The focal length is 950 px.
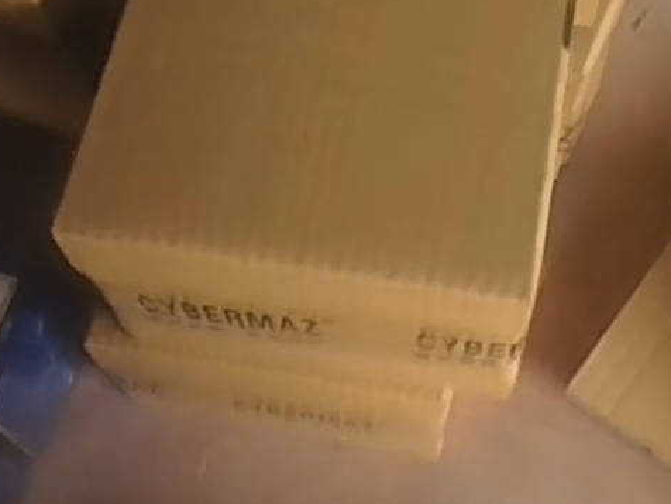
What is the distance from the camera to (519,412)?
0.616 metres

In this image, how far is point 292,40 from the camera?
1.418ft

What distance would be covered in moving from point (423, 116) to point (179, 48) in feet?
0.373

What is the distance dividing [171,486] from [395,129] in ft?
1.065

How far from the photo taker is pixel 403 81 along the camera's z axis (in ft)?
1.388

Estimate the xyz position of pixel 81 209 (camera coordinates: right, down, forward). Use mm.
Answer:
(-108, -17, 411)

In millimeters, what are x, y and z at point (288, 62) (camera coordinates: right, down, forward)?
(-21, -82, 427)

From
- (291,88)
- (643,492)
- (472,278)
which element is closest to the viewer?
(472,278)

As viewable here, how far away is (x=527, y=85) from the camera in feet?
1.381

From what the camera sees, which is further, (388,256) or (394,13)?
(394,13)

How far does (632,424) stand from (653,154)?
209 mm

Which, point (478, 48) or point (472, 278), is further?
point (478, 48)

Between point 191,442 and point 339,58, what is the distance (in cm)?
31.1

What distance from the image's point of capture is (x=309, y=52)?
42.8 centimetres

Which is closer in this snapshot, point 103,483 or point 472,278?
point 472,278

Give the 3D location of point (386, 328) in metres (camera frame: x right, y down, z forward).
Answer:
(0.023, 0.034, 0.422)

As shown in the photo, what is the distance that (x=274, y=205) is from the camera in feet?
1.312

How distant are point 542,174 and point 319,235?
9.8 cm

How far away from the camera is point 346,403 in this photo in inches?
20.90

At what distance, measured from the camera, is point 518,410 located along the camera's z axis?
0.616 m

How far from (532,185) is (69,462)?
0.379 metres

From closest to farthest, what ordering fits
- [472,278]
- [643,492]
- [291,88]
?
[472,278]
[291,88]
[643,492]

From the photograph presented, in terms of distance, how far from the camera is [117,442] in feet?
2.061
